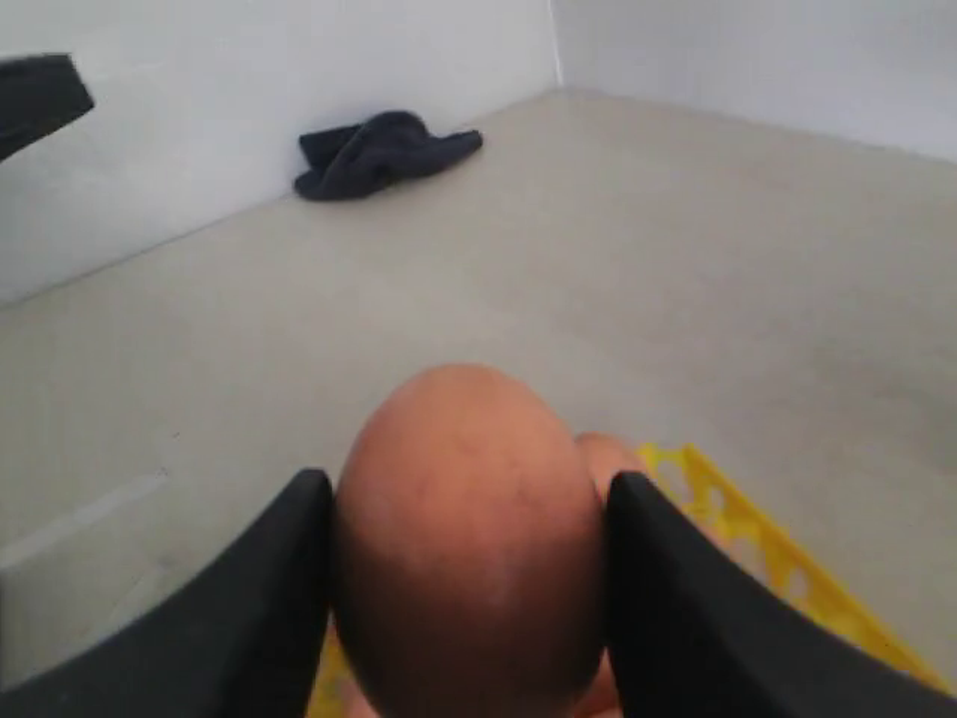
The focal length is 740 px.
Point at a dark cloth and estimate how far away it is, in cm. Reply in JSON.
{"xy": [356, 160], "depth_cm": 76.5}
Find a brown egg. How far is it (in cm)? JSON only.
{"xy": [470, 537], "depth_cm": 9.6}
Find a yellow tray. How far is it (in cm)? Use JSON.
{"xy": [699, 489], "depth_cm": 31.6}
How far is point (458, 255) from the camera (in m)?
0.614
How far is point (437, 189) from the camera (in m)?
0.755
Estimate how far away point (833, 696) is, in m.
0.064
